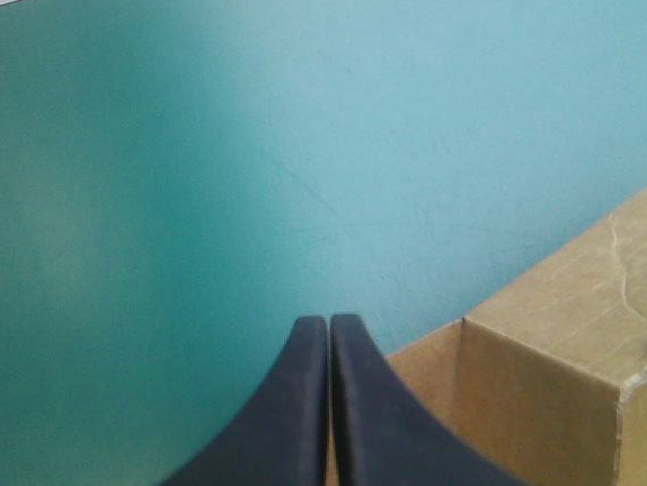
- sensor-to-spot at (391,379) distance: 0.09 meters
- depth to the spot at (524,105): 0.46 meters
- larger camera distance the spot at (33,81) or the spot at (262,369): The spot at (33,81)
